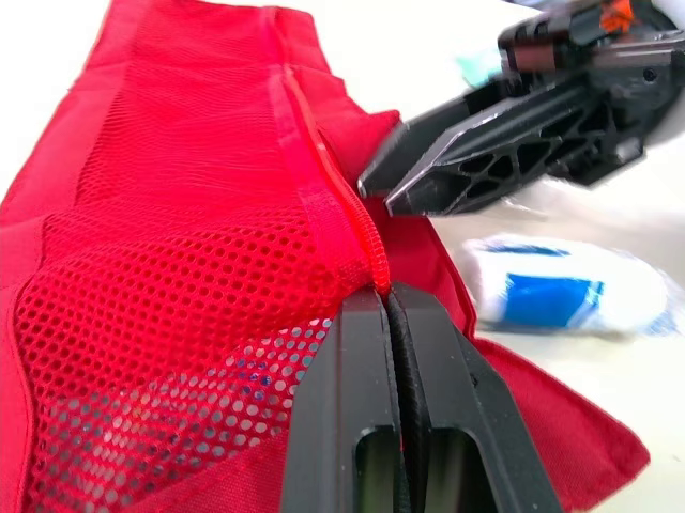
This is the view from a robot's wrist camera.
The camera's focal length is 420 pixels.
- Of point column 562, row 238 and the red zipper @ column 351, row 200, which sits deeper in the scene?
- Point column 562, row 238
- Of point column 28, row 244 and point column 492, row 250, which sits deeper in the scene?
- Point column 492, row 250
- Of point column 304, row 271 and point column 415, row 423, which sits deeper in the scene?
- Point column 304, row 271
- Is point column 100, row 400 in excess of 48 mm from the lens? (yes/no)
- Yes
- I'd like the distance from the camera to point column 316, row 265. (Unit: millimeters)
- 103 mm
